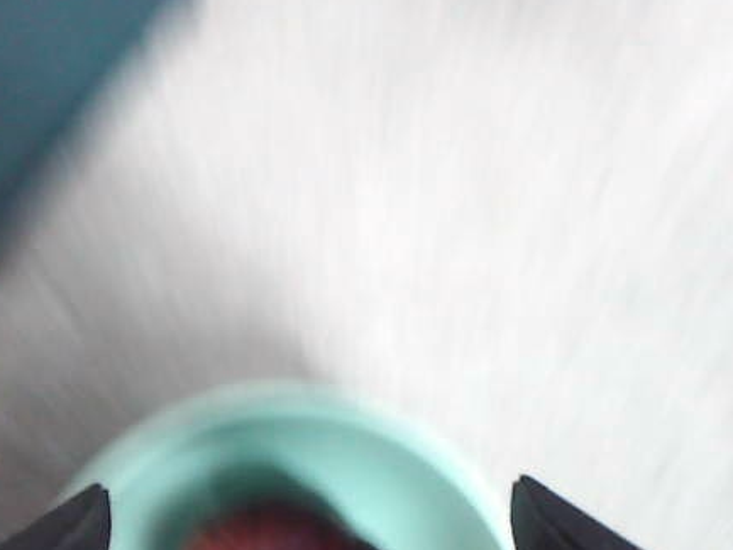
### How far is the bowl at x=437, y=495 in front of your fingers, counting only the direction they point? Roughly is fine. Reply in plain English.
7 cm or so.

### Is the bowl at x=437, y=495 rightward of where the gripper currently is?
Yes.

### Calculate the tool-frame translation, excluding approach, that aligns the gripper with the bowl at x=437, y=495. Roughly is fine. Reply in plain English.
Move the gripper 3 cm right and 4 cm down.

